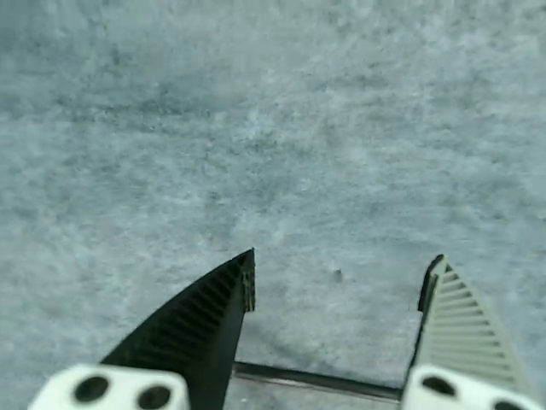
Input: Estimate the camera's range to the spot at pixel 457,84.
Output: 11.1 cm
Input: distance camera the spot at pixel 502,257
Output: 12.8 cm
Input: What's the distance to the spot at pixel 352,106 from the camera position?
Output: 11.4 cm
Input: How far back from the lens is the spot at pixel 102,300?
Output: 13.8 cm
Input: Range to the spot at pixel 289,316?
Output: 13.7 cm
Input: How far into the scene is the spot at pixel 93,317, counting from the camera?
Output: 14.1 cm
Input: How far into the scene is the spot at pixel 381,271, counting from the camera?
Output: 13.0 cm
